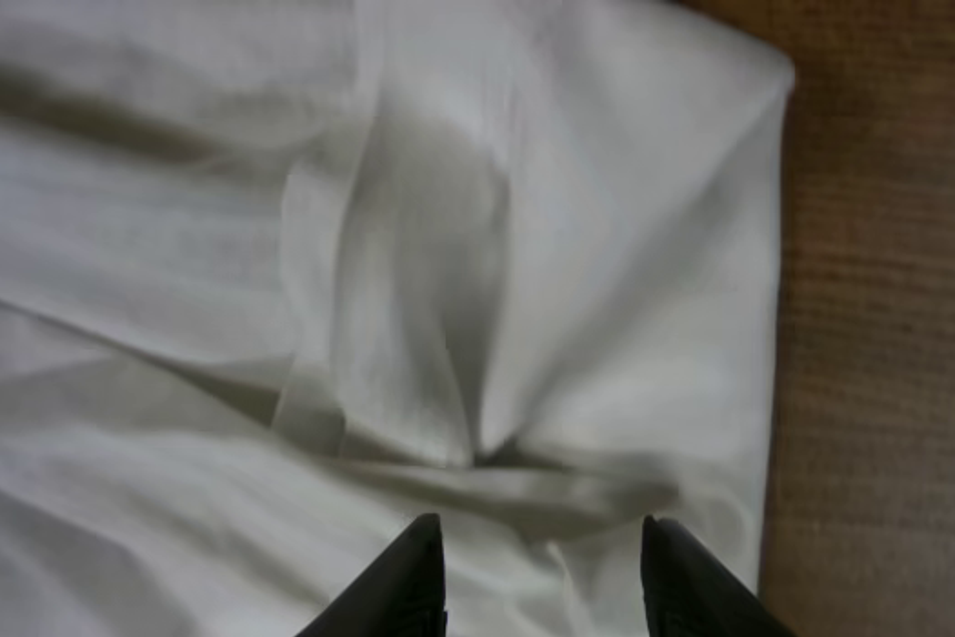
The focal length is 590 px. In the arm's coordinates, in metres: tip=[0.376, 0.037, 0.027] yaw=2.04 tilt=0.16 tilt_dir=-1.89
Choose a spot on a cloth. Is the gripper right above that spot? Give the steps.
Cloth: at (382, 242)
Where the gripper would land: (575, 439)
Gap right in the image ≈ -0.038 m
Gap up in the image ≈ 0.042 m
Image right, in the arm's axes = (cos(yaw), sin(yaw)) = (cos(2.04), sin(2.04)) = (-0.452, 0.892)
Image up, in the arm's axes = (-sin(yaw), cos(yaw)) = (-0.892, -0.452)
Move = gap right * image right + gap up * image up = -0.038 * (-0.452, 0.892) + 0.042 * (-0.892, -0.452) = (-0.020, -0.053) m
New position = tip + move = (0.376, 0.037) + (-0.020, -0.053) = (0.356, -0.016) m
Length of the move = sqrt((-0.020)^2 + (-0.053)^2) = 0.057 m
Lined up (within 0.02 m)? 0.057 >= 0.02, so no
